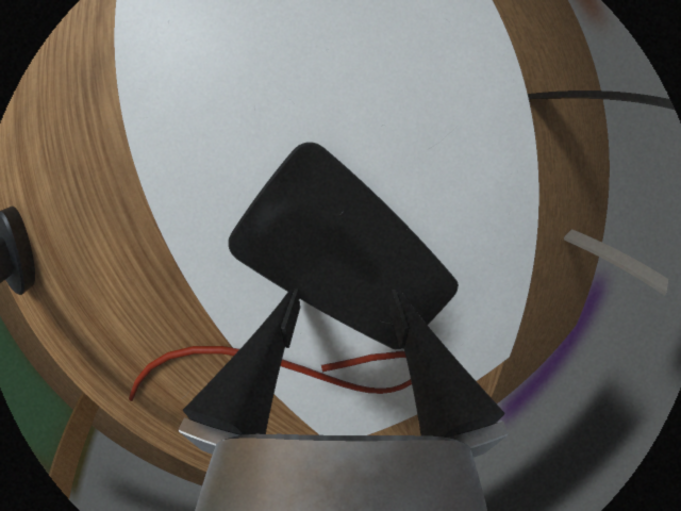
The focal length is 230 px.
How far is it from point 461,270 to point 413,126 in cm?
11.4

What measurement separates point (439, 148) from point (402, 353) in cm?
16.1

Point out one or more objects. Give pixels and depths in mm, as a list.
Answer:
- phone (338,246): 123 mm

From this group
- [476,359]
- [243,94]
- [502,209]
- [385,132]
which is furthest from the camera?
[476,359]

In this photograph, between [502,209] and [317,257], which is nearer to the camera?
[317,257]

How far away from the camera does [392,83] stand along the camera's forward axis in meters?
0.102

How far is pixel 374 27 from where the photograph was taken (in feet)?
0.276

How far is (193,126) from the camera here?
0.288 ft

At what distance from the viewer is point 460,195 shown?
138mm

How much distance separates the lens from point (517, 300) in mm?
208

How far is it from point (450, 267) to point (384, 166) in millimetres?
92

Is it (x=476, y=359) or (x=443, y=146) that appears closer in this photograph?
(x=443, y=146)

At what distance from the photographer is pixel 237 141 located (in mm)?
98

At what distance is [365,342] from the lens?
16.7 centimetres

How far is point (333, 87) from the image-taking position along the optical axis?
0.097 m

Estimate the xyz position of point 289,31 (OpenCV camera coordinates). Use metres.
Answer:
(-0.027, -0.121, 0.078)

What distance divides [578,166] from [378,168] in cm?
277.3

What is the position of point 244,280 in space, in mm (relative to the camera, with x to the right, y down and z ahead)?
(-57, 15, 127)
